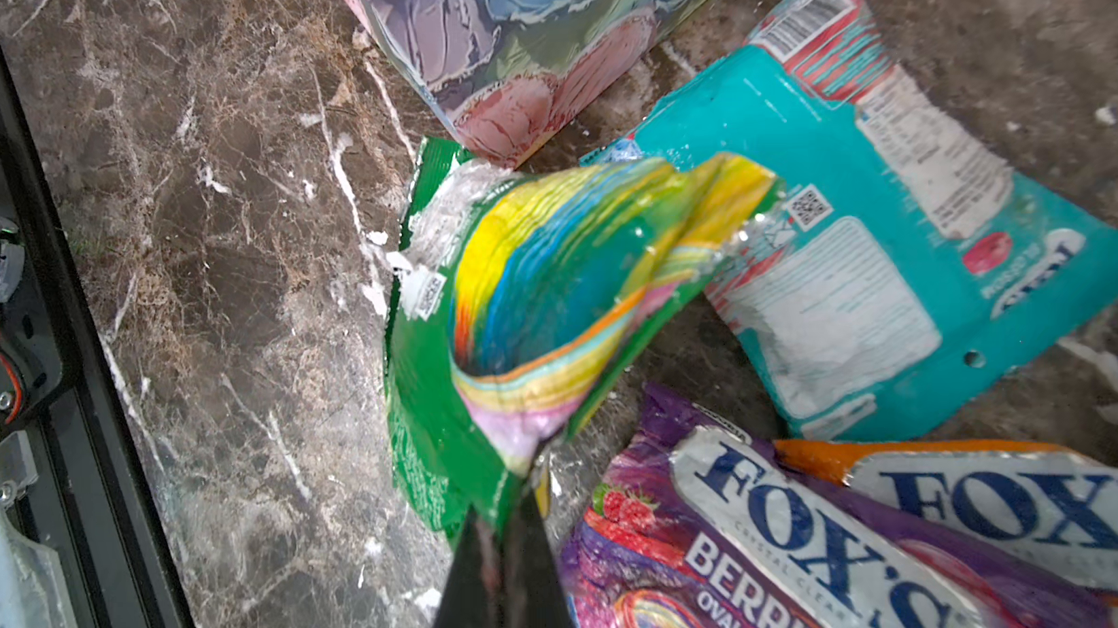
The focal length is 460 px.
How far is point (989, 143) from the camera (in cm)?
19.5
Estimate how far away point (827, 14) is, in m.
0.173
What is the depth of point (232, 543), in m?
0.236
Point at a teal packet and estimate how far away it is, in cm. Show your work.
Pixel: (923, 266)
Edge pixels: (737, 51), (1003, 374)
Size in the image = sqrt((1003 - 737)**2 + (374 - 51)**2) = 418 px
True size ~ 15.1 cm
Depth = focal length * true size / size in the image = 460 * 15.1 / 418 = 16.6 cm
